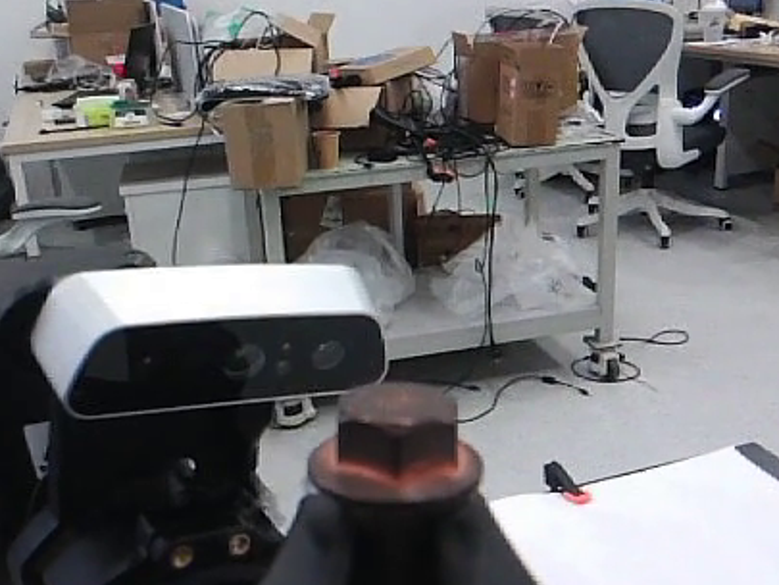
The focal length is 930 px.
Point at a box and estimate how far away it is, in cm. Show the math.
Pixel: (268, 127)
Edge pixels: (261, 98), (270, 186)
Apparent size = sqrt((270 - 261)^2 + (186 - 98)^2) = 88 px
Physical size: about 20.3 cm
Distance from the camera = focal length * physical size / apparent size = 930 * 20.3 / 88 = 214.5 cm
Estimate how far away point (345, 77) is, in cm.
243.6
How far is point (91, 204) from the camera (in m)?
2.25
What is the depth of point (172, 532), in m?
0.20
